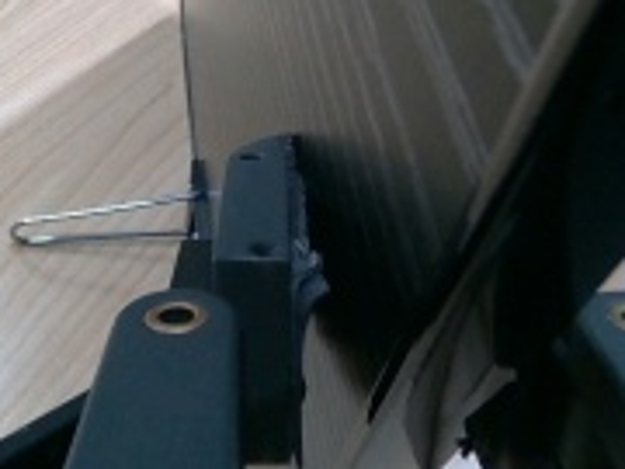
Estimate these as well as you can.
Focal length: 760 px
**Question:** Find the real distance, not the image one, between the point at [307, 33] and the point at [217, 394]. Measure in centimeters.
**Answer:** around 7 cm

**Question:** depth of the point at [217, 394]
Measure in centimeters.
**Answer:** around 7 cm

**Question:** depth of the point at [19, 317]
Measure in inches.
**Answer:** around 10 in

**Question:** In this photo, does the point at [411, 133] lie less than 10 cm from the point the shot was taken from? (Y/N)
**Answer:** Y

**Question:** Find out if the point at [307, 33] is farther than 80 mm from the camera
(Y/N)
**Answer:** Y

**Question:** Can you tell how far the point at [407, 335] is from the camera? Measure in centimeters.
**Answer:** around 8 cm

